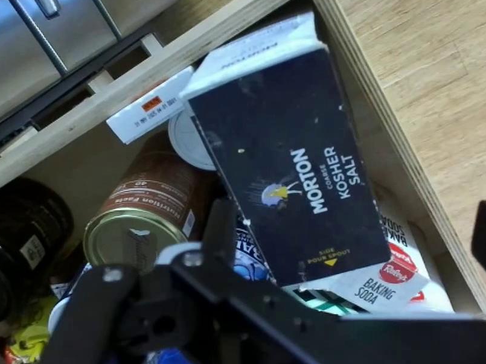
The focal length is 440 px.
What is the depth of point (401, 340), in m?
0.090
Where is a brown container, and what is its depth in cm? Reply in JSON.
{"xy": [152, 214], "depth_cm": 29.7}
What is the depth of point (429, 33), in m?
1.489
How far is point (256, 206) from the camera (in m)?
0.236
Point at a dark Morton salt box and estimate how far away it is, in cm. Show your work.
Position in the image: (262, 93)
Edges: (227, 188), (353, 135)
Size in pixels = sqrt((353 - 227)^2 + (188 - 135)^2) = 137 px
Actual size: about 6.9 cm
Depth = focal length * actual size / size in pixels = 440 * 6.9 / 137 = 22.2 cm
